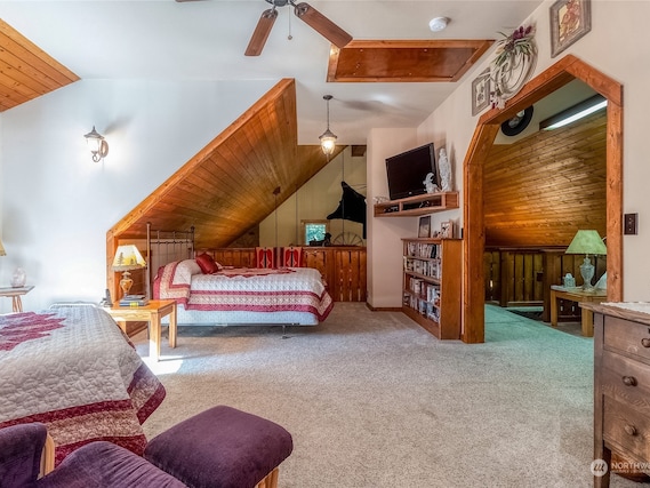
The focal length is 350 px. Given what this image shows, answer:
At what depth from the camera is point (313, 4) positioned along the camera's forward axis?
2.53 meters

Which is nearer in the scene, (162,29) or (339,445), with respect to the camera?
(339,445)

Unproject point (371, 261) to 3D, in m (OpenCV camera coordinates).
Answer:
(0.74, 0.28, 5.57)

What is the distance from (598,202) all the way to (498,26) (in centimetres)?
316

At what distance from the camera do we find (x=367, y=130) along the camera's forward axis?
5.55 m

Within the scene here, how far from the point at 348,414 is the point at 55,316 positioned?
1.96m

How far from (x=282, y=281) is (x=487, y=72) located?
10.0ft

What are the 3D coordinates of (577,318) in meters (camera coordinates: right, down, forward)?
(3.48, 1.03, 4.94)

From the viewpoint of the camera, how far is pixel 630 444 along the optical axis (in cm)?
144

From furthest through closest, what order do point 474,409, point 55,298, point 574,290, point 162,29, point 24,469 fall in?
point 574,290 → point 55,298 → point 162,29 → point 474,409 → point 24,469

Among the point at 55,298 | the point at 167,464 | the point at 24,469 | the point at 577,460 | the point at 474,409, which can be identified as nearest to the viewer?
the point at 24,469

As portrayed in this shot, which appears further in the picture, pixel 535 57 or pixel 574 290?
pixel 574 290

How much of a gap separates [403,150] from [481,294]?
8.66ft

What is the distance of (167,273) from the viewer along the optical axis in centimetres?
401

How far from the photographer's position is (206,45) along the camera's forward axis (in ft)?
9.93

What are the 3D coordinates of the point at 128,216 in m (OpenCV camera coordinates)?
(-2.18, -0.30, 3.72)

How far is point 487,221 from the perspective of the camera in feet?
20.7

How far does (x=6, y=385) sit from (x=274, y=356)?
2315 millimetres

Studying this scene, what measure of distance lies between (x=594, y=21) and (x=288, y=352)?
342 centimetres

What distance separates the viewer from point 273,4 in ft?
7.17

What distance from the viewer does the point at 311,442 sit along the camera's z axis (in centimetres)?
193

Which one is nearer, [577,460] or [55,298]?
[577,460]

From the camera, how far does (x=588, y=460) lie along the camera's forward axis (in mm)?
1833
